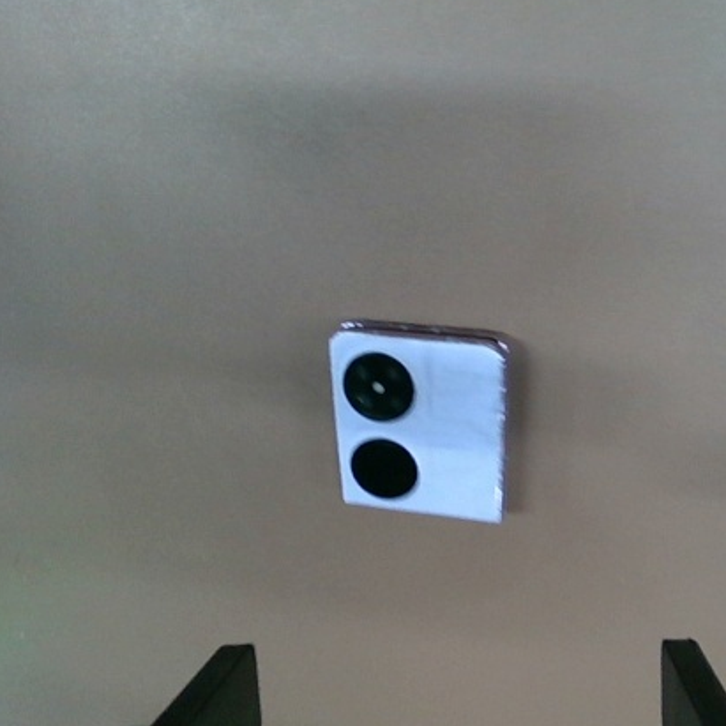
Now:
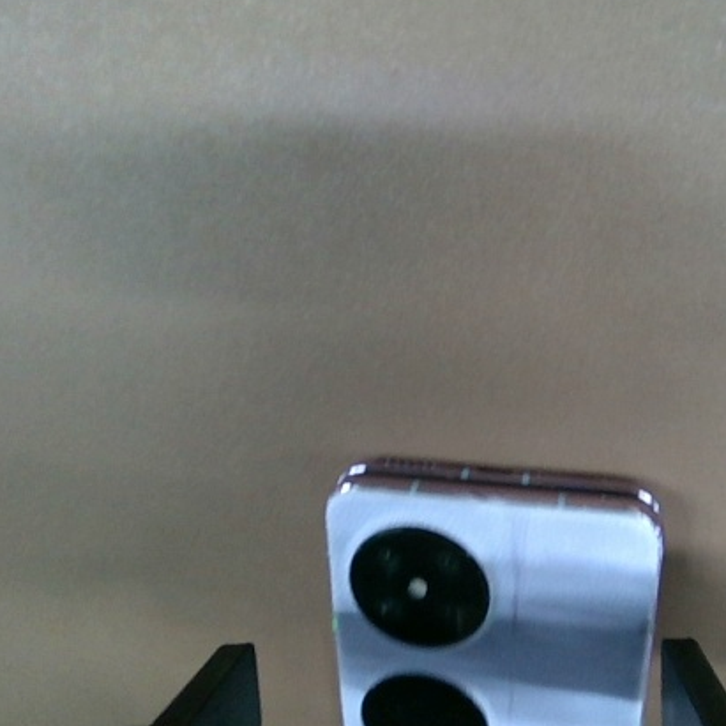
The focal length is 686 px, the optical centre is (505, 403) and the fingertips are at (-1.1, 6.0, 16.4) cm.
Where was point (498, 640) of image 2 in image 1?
[421, 416]
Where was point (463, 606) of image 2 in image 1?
[402, 398]
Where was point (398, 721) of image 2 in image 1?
[369, 467]
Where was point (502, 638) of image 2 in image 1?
[423, 415]
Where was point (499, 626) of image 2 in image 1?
[421, 409]
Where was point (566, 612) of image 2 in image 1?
[455, 400]
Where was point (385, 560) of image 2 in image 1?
[360, 372]
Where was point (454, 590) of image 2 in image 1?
[397, 389]
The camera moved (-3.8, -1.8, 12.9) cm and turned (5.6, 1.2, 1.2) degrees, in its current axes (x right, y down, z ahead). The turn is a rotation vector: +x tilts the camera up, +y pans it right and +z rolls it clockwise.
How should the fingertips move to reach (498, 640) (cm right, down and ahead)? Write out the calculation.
Match in image 1: (421, 416)
Lens distortion: small
With the camera's turn undone = (421, 416) rotated by (-5.6, -1.2, -1.2) degrees = (407, 485)
Disparity in y = 485 − 640 = -155 px
Pixels from centre = 485 − 403 = 82 px
Depth = (focal length × move down − pixels from centre × move ahead) ÷ disparity = (686 × (-1.8) − 82 × 12.9) ÷ (-155) = (-1234.8 − 1057.8) ÷ (-155) = -2292.6 ÷ (-155) = 14.8 cm
Right of the camera = (x − centre x) × depth ÷ focal length = (498 − 505) × 14.8 ÷ 686 = -0.2 cm
Down from the camera = (y − centre y) × depth ÷ focal length = (640 − 403) × 14.8 ÷ 686 = 5.1 cm
From the fingertips = (right, down, depth) − fingertips = (-0.2, 5.1, 14.8) − (-1.1, 6.0, 16.4) = (0.9, -0.9, -1.6) cm
If I closed now, would that point be between the fingertips? maybe
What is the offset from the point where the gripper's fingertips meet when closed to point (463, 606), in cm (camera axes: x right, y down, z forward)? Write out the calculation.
Match in image 1: (402, 398)
Lens distortion: small
With the camera's turn undone = (402, 398) rotated by (-5.6, -1.2, -1.2) degrees = (387, 468)
Disparity in y = 468 − 606 = -138 px
Pixels from centre = 468 − 403 = 65 px
Depth = (focal length × move down − pixels from centre × move ahead) ÷ disparity = (686 × (-1.8) − 65 × 12.9) ÷ (-138) = (-1234.8 − 838.5) ÷ (-138) = -2073.3 ÷ (-138) = 15.0 cm
Right of the camera = (x − centre x) × depth ÷ focal length = (463 − 505) × 15.0 ÷ 686 = -0.9 cm
Down from the camera = (y − centre y) × depth ÷ focal length = (606 − 403) × 15.0 ÷ 686 = 4.4 cm
From the fingertips = (right, down, depth) − fingertips = (-0.9, 4.4, 15.0) − (-1.1, 6.0, 16.4) = (0.2, -1.6, -1.4) cm
If I closed now, would that point be between the fingertips? maybe
